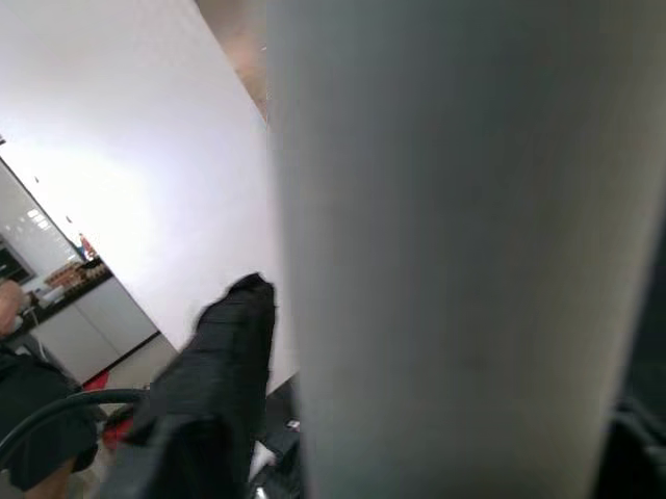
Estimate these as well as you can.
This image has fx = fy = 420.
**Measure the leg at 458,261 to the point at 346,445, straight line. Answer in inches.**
1.2

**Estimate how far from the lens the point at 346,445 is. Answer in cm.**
6.0

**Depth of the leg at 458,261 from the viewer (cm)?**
4.8

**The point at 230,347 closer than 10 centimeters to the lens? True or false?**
true

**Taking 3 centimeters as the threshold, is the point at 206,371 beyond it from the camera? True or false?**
true

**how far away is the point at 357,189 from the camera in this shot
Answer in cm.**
4.9

